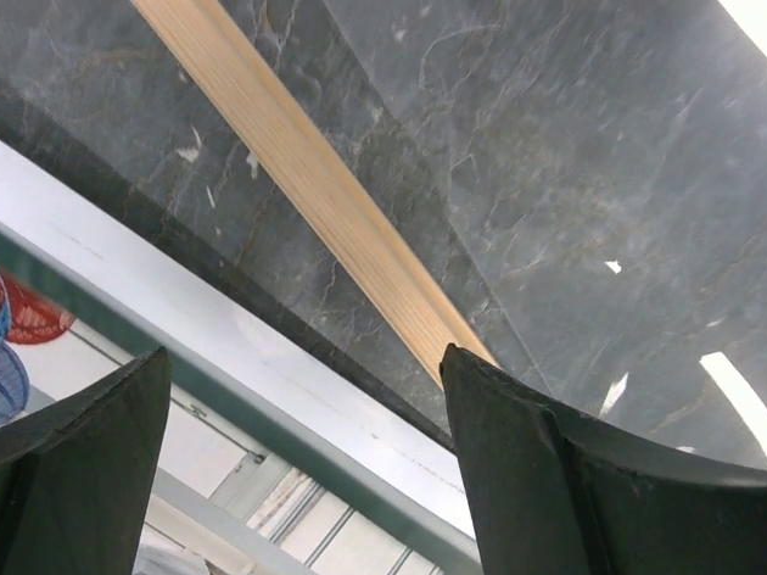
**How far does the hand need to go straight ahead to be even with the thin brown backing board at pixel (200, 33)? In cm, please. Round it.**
The gripper's remaining advance to be level with the thin brown backing board at pixel (200, 33) is 10 cm.

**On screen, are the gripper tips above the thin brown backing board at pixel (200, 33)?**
No.

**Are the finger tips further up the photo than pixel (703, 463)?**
Yes.

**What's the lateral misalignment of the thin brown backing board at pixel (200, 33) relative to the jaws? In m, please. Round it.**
Lining my fingers up with the thin brown backing board at pixel (200, 33) takes a sideways move of 0.04 m to the left.

